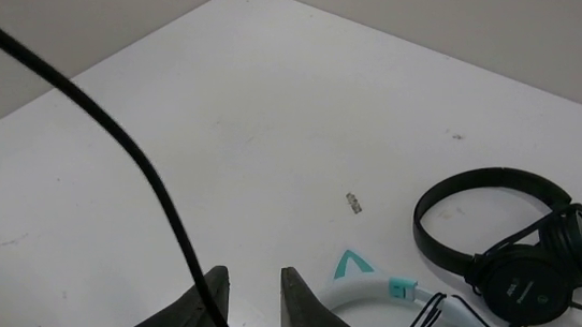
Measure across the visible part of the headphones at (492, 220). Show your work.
True size ≈ 16.6 cm
Endpoints: (444, 180), (572, 289)
Size in pixels = √((572 - 444)² + (289 - 180)²) = 168 px
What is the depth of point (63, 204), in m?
0.542
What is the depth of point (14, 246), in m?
0.509
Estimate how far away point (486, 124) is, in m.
0.527
